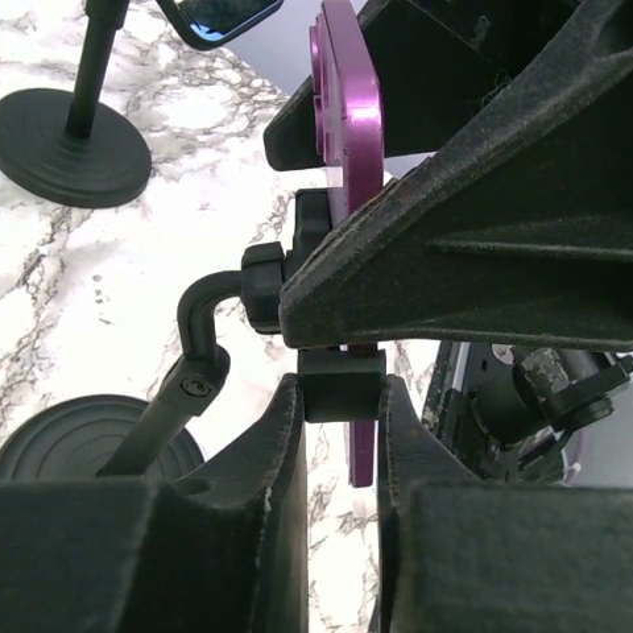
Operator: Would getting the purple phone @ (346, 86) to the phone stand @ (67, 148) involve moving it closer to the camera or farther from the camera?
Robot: Farther.
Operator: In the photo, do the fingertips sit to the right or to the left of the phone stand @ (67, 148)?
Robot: Right.
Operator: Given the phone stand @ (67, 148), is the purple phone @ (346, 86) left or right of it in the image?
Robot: Right.
